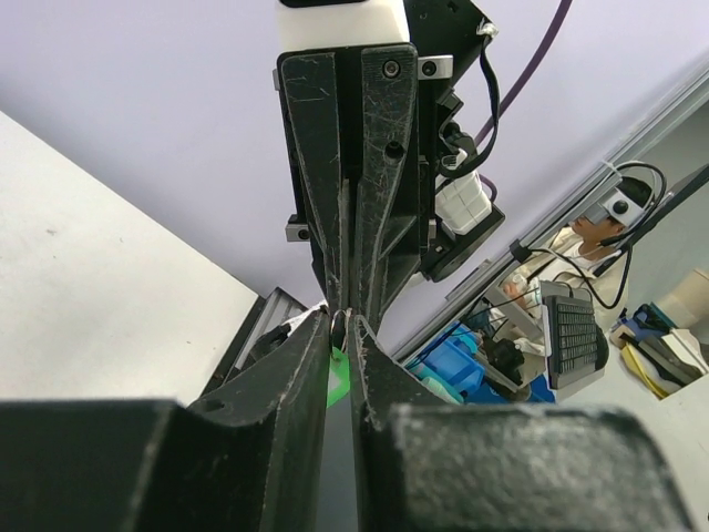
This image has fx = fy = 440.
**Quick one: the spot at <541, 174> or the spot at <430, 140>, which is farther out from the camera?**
The spot at <541, 174>.

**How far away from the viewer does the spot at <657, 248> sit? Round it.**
About 111 inches.

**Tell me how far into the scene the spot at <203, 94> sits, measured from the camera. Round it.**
About 30 inches.

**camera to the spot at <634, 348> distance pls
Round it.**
About 102 inches.

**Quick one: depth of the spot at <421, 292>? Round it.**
About 35 inches.

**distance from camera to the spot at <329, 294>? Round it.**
About 6 inches.

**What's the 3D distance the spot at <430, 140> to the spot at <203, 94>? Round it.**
About 26 inches.

